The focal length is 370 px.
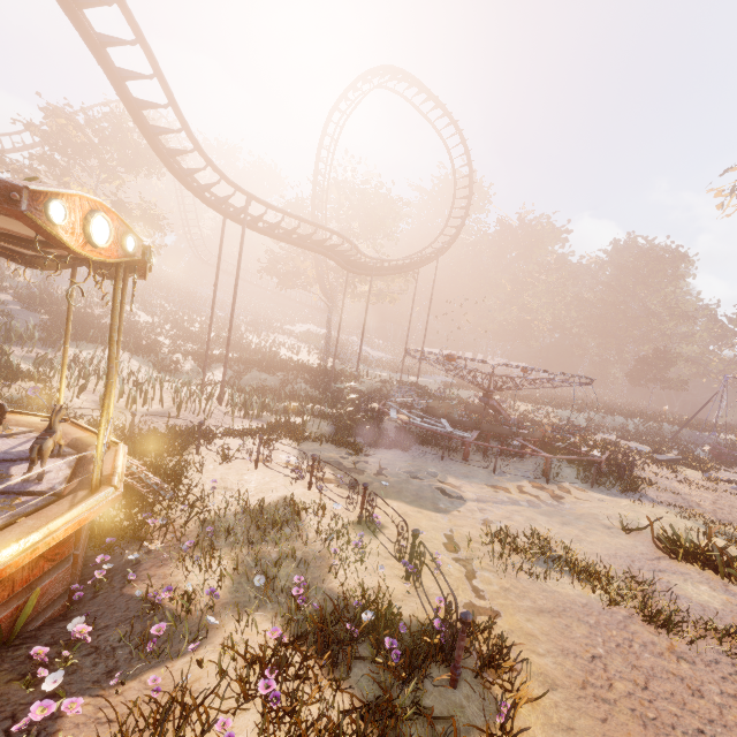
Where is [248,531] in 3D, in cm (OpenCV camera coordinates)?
(-231, 312, 706)

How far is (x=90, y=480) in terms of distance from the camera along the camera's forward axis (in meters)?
5.60

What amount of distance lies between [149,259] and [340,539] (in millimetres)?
6192

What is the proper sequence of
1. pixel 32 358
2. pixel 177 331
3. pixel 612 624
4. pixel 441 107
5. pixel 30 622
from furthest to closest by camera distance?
pixel 177 331 > pixel 441 107 > pixel 32 358 > pixel 612 624 > pixel 30 622

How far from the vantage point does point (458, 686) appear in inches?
182

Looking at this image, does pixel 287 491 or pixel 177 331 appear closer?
pixel 287 491

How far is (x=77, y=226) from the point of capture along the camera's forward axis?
12.8 feet

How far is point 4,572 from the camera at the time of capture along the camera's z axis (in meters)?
3.64

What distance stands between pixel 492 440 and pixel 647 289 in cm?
6145

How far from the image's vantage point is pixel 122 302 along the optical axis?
6.73 metres

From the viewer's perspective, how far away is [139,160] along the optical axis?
29.1 meters

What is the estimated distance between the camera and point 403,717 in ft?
12.7

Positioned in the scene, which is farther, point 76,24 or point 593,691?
point 76,24

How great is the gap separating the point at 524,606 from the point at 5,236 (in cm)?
952

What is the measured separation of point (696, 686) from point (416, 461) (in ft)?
30.8

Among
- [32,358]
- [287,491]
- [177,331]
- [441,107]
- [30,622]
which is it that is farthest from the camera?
[177,331]

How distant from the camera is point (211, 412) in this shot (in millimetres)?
14758

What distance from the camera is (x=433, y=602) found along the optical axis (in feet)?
20.0

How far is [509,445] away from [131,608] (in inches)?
665

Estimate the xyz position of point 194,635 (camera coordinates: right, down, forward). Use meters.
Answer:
(-2.43, 3.71, 5.12)

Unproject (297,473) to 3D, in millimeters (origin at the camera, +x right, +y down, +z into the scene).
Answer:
(-1913, 2846, 9953)

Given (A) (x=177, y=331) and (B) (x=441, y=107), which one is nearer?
(B) (x=441, y=107)

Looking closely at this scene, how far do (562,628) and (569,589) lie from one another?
51.2 inches
